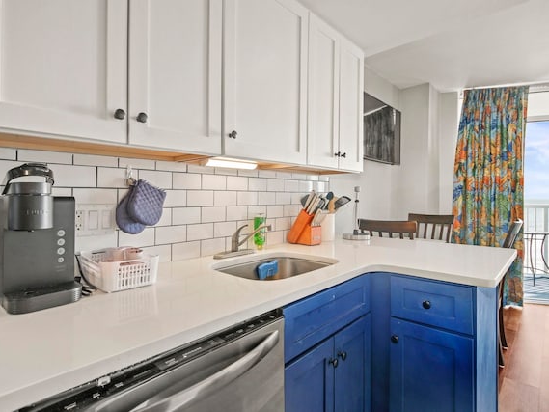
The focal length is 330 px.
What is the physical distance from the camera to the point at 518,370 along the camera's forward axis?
7.85ft

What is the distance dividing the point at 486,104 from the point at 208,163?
375cm

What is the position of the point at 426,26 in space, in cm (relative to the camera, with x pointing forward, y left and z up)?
(187, -86, 101)

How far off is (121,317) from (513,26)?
129 inches

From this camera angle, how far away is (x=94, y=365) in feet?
2.08

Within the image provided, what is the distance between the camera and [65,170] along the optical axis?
1.19 meters

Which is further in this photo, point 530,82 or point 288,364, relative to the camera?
point 530,82

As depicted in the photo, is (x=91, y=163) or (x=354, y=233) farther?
(x=354, y=233)

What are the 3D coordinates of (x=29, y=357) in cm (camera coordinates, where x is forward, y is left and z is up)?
(64, 48, -29)

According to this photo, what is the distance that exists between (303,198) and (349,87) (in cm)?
77

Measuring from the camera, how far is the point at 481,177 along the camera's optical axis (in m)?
3.86

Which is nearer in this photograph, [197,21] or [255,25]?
[197,21]

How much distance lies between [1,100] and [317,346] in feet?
3.92

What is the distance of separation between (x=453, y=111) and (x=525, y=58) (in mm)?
1023

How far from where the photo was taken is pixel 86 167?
1249mm

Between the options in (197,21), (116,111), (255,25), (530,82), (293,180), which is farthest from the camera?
(530,82)

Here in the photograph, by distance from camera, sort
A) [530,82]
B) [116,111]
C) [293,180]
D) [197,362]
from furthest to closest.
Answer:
[530,82]
[293,180]
[116,111]
[197,362]

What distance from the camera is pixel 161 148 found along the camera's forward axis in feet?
3.74

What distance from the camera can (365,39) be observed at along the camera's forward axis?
2.05 meters

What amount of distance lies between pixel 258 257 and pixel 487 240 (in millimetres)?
3301

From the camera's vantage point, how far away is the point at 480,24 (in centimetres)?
256

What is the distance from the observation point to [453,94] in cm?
409

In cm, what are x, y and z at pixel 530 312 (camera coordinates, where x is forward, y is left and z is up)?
(360, -278, -115)
